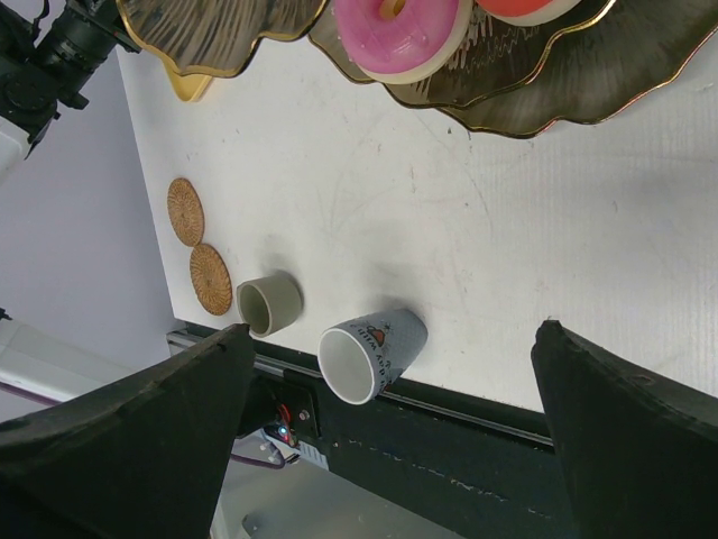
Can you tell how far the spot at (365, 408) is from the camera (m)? 0.547 m
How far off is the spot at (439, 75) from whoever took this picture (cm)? 23.5 cm
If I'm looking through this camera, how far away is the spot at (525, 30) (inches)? 8.1 in
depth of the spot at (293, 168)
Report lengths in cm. 53.4 cm
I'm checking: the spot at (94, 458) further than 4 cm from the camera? yes
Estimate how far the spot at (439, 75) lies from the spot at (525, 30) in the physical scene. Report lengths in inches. 1.8 in
